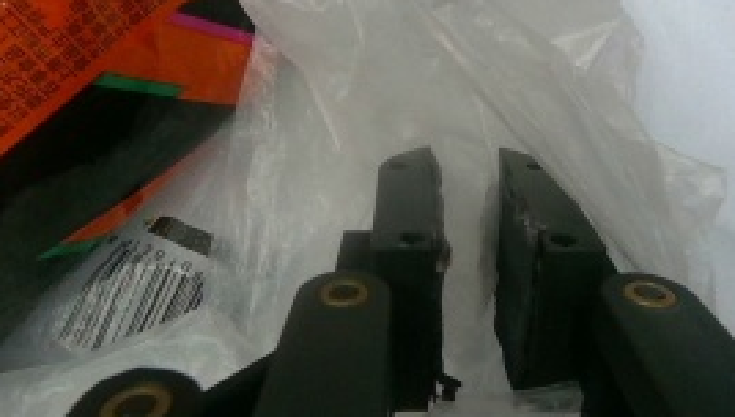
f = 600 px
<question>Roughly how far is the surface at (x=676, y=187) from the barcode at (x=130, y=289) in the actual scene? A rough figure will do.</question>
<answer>Close to 103 mm.</answer>
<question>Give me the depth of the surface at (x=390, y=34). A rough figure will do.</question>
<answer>117 mm or so.</answer>
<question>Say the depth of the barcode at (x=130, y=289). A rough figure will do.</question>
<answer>About 107 mm.</answer>
